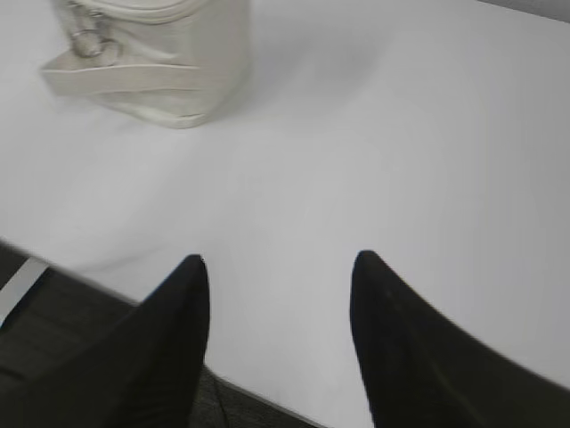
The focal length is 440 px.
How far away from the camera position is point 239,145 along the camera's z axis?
1.532ft

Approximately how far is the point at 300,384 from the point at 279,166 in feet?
0.702

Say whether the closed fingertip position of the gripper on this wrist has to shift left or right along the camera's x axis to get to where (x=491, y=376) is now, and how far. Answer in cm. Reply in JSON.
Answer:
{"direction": "right", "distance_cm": 3.2}

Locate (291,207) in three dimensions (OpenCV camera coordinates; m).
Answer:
(0.004, 0.009, 0.407)

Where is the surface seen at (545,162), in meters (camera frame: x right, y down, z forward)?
(0.248, -0.034, 0.423)

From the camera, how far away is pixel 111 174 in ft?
1.487

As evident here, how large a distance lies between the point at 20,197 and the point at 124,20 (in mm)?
208

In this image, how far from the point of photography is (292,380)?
307mm

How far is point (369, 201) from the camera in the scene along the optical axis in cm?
40.6

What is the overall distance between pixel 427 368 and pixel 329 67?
1.697 ft

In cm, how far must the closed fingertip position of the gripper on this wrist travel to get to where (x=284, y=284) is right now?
23.8

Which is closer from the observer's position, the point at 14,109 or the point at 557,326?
the point at 557,326

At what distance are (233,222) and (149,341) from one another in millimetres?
325

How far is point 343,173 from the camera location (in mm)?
431

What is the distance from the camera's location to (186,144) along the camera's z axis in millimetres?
474

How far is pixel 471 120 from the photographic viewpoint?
0.468 m

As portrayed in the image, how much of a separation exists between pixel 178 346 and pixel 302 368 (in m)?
0.243

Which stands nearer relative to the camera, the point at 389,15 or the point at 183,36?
the point at 183,36

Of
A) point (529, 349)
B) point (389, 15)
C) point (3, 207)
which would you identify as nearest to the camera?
point (529, 349)

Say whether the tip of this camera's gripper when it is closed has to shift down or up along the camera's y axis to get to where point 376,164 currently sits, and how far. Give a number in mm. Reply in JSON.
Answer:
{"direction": "up", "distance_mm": 59}

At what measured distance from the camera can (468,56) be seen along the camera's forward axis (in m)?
0.541

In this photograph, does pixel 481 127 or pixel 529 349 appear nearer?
pixel 529 349

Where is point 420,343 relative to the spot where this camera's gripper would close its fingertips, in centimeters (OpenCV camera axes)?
(2.4, 0.0, -4.5)

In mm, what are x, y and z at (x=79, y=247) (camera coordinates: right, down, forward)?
(-187, 45, 398)

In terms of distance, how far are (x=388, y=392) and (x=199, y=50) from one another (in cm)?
35.5

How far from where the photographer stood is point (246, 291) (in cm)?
35.4

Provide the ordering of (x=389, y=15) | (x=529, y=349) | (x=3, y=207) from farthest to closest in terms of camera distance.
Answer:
(x=389, y=15)
(x=3, y=207)
(x=529, y=349)
